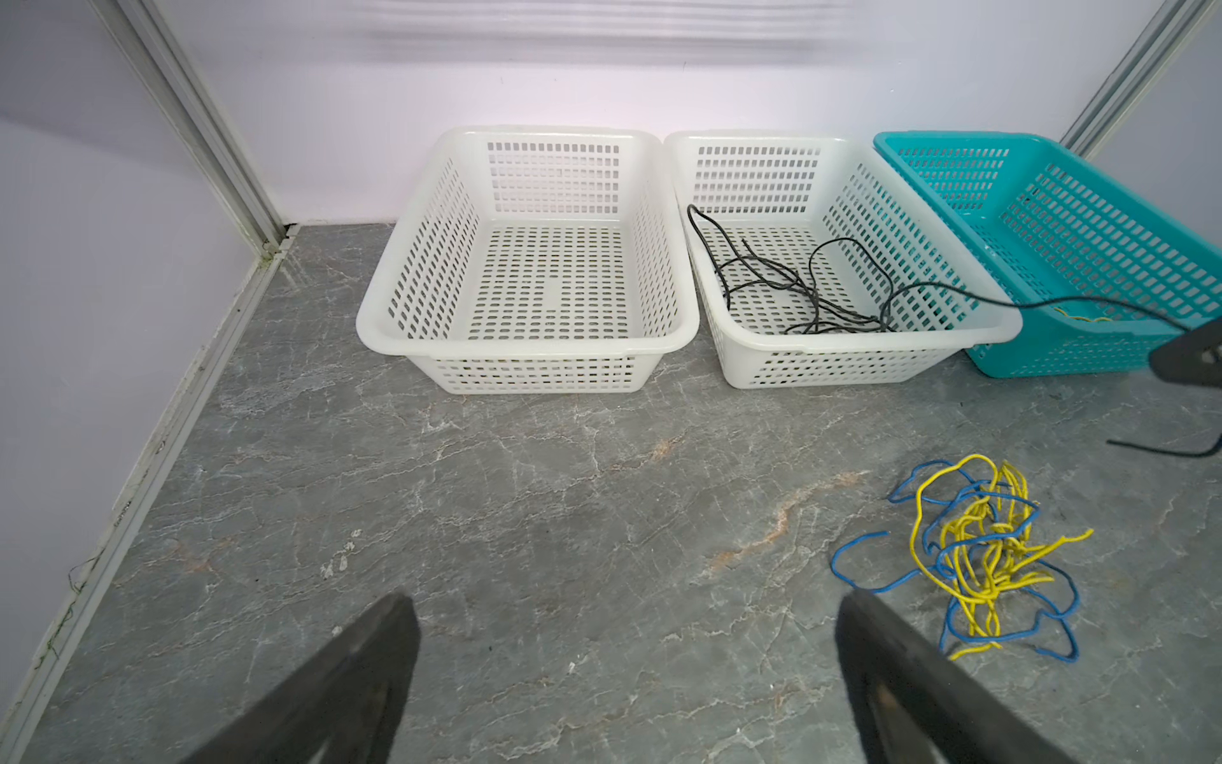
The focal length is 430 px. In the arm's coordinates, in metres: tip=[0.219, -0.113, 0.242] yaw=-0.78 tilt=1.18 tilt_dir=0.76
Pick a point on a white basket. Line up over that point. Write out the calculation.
White basket: at (532, 290)
Spot straight below the gripper: (592, 721)
Gap right in the picture ≈ -0.080 m
Gap up in the picture ≈ 0.375 m
Picture right, in the arm's axes = (cos(yaw), sin(yaw)) = (cos(-0.78), sin(-0.78)) = (0.711, -0.703)
Picture up, in the arm's axes = (-sin(yaw), cos(yaw)) = (0.703, 0.711)
Move = gap right × picture right + gap up × picture up = -0.080 × (0.711, -0.703) + 0.375 × (0.703, 0.711) = (0.207, 0.323) m
Target = tip + move = (0.219, -0.113) + (0.207, 0.323) = (0.426, 0.210) m
Distance to move = √(0.207² + 0.323²) = 0.384 m
Lined up before the move (within 0.02 m)? 0.384 ≥ 0.02, so no
